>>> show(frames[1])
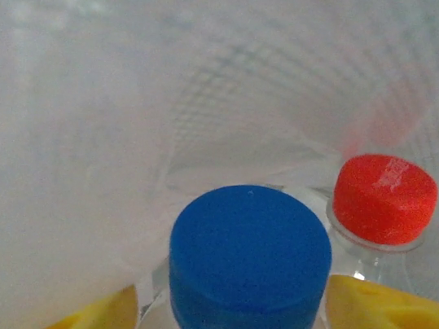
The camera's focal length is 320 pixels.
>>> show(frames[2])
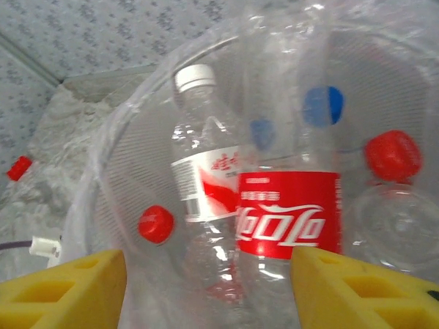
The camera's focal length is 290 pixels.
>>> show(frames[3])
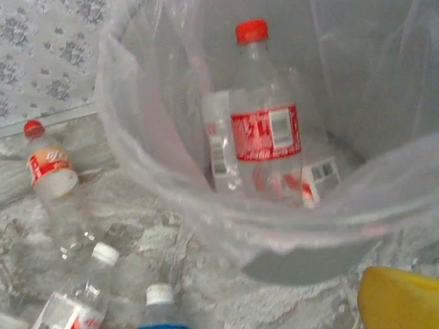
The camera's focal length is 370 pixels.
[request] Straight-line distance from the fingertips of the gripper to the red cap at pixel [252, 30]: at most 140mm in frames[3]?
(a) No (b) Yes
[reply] a
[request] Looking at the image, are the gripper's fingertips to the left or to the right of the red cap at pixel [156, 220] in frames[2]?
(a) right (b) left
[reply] a
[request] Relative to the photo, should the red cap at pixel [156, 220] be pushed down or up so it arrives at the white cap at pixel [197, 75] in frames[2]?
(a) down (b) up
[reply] b
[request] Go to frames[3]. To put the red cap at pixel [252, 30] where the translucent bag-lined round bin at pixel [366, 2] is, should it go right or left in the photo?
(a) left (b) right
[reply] b
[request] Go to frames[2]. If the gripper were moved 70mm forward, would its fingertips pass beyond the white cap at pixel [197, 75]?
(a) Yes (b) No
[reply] b
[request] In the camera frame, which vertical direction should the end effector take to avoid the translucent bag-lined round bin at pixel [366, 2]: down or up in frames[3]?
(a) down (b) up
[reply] a
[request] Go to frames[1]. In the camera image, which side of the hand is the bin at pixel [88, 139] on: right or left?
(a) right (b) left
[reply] b
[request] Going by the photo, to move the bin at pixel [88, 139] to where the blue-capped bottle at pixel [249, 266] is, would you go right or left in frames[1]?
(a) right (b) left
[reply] a
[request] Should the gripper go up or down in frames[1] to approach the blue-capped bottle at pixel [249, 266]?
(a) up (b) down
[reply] a
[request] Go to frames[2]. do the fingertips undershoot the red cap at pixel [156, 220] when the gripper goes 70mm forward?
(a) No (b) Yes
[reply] b
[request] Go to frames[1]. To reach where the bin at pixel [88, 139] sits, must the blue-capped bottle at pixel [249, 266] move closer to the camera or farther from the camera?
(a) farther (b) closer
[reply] a
